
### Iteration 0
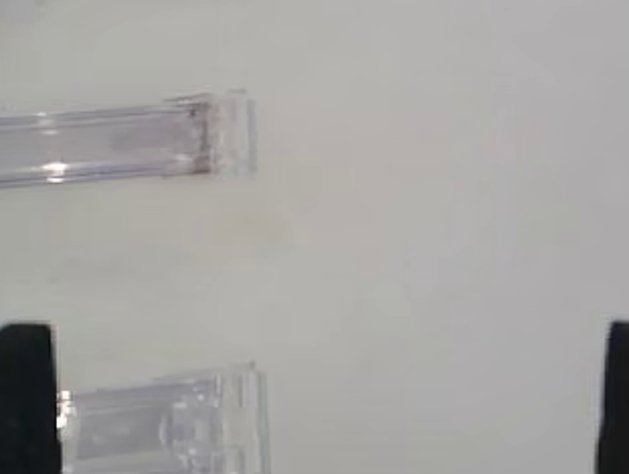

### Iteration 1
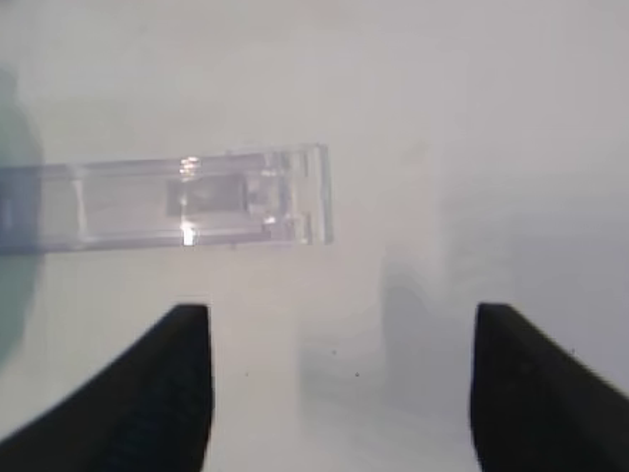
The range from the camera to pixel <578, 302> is 26 centimeters.
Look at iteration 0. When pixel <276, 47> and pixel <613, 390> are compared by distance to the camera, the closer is pixel <613, 390>.
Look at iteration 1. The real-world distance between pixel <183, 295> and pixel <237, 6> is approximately 12 centimeters.
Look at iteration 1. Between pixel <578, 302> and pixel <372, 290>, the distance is 8 centimeters.
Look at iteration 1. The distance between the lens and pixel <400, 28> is 27 centimeters.
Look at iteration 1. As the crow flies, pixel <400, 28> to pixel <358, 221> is 8 centimeters.
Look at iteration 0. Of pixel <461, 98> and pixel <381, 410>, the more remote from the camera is pixel <461, 98>.
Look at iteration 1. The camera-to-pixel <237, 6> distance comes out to 28 centimeters.
